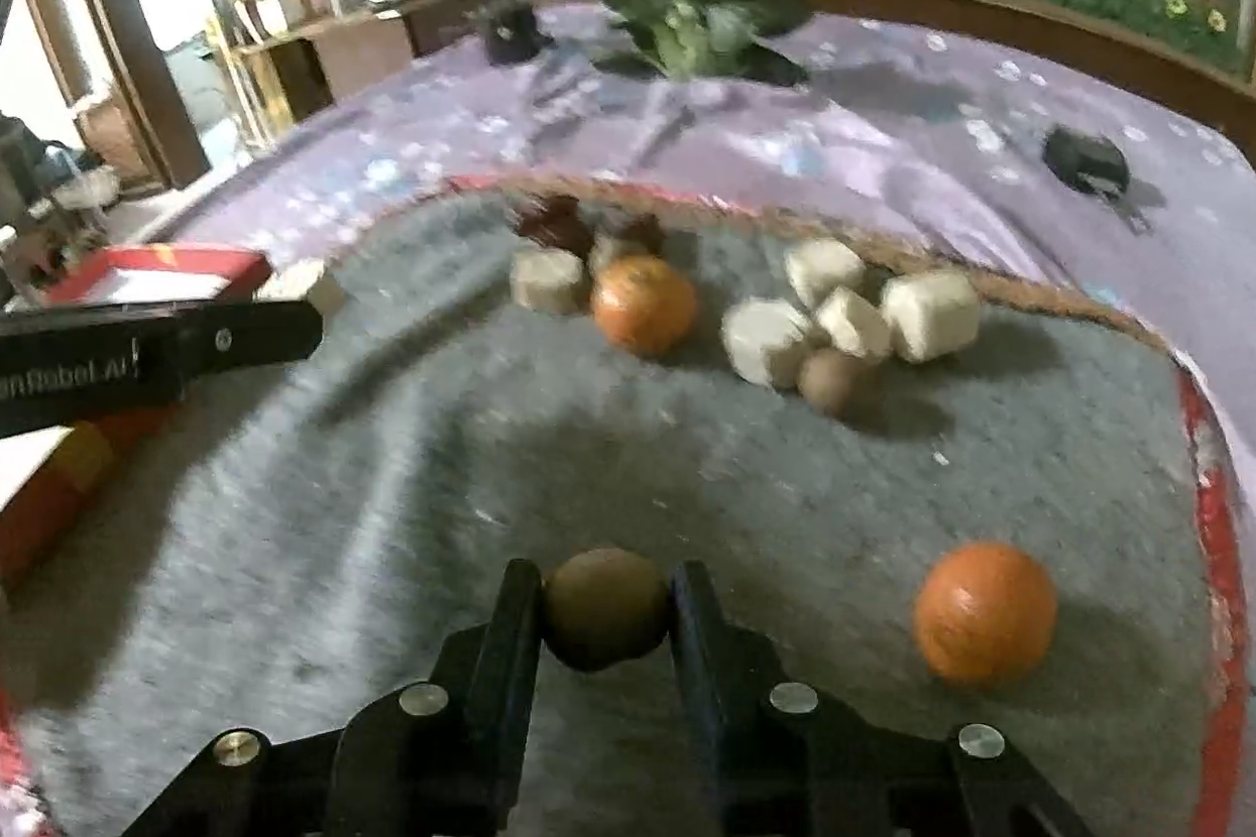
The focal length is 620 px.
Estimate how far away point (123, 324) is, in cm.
8.7
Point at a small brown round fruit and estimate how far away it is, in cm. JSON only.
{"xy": [607, 619], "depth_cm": 10.2}
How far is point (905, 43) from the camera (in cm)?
45.5
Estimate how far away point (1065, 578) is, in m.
0.132
